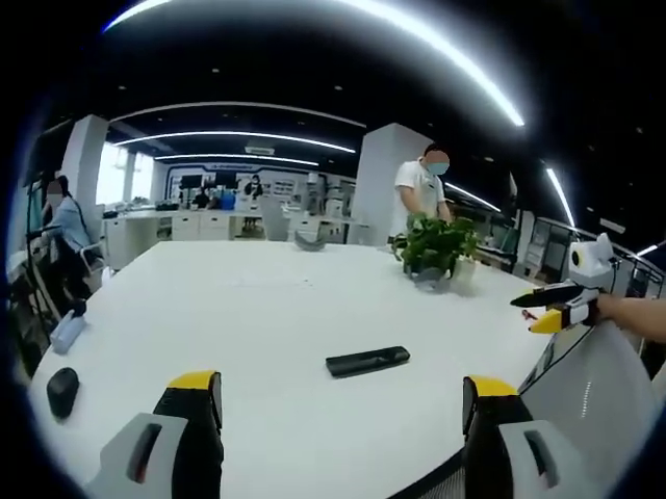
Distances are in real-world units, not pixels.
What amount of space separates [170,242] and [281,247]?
62.3cm

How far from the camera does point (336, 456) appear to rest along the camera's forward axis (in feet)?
0.573

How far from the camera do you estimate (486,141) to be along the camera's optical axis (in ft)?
8.010

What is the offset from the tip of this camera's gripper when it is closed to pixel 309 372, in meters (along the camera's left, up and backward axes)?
(0.052, -0.108, -0.183)

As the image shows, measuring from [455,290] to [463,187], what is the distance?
4458 mm

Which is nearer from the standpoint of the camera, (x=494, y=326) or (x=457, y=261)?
(x=494, y=326)

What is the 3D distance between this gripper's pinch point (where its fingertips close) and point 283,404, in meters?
0.185

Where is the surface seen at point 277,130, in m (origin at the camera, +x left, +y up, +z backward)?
(1.319, 2.702, -3.512)

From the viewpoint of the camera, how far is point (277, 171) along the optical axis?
474.6 centimetres

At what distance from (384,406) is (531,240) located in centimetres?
630.8

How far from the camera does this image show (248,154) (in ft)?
14.104

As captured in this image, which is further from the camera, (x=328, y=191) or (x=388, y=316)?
(x=328, y=191)

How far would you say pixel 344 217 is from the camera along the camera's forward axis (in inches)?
138.28

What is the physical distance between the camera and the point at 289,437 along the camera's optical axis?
0.628 ft

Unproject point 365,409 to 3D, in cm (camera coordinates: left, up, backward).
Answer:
(-2.8, -18.7, -25.0)

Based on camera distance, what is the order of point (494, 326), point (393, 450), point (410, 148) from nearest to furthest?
point (393, 450) → point (494, 326) → point (410, 148)

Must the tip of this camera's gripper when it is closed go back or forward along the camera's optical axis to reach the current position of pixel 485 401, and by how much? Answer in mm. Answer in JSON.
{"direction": "back", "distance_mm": 57}

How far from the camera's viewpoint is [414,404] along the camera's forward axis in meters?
0.260

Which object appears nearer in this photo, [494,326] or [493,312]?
[494,326]

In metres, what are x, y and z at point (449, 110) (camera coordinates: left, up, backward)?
(-1.374, 2.098, -2.101)

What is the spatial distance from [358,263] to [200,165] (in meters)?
5.254

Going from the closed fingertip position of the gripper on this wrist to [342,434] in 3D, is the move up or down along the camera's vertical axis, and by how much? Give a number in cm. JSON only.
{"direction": "down", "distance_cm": 14.5}

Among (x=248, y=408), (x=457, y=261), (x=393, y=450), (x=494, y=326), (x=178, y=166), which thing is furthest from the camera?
(x=178, y=166)

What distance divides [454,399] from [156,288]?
0.718m

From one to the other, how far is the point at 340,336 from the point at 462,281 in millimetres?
576

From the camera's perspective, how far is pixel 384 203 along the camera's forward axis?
297.9 cm

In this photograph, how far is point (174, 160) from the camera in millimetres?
3626
